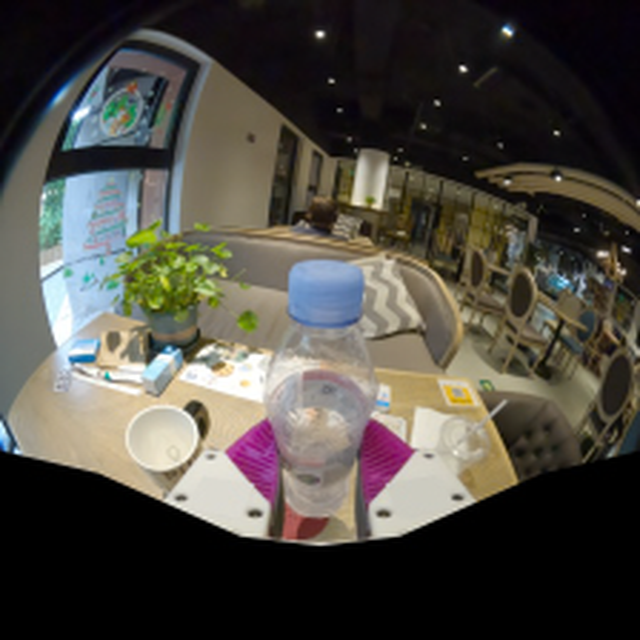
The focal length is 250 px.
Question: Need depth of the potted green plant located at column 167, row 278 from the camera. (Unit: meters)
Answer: Estimated at 0.417 meters.

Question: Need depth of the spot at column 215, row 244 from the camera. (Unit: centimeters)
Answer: About 147.0 centimeters.

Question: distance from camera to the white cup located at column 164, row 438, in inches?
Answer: It's about 9.3 inches away.

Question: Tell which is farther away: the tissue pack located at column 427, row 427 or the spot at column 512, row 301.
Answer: The spot at column 512, row 301.

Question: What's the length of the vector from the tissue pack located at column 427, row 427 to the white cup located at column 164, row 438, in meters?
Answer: Estimated: 0.453 meters.

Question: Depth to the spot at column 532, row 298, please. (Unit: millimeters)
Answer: 1560 millimeters or so.

